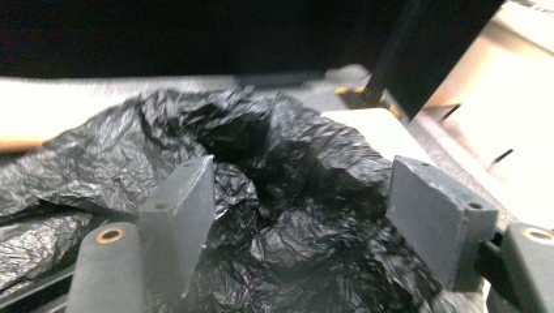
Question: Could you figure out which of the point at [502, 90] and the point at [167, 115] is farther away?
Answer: The point at [502, 90].

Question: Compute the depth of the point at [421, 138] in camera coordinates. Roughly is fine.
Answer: 6 ft.

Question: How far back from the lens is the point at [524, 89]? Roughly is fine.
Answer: 5 ft.

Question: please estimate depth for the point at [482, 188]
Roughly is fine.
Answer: 5 ft.

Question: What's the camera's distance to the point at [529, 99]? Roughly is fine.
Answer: 4 ft.

